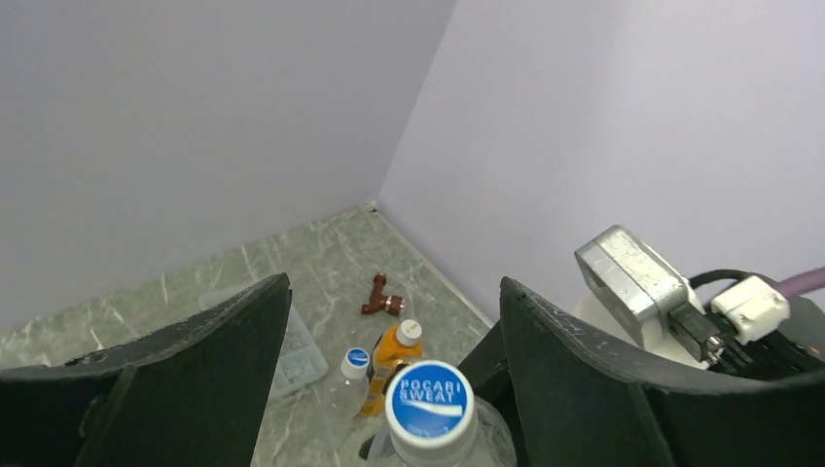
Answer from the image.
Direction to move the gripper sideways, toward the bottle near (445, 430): right.
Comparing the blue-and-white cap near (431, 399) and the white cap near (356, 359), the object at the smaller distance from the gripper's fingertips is the blue-and-white cap.
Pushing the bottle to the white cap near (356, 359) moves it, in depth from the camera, farther
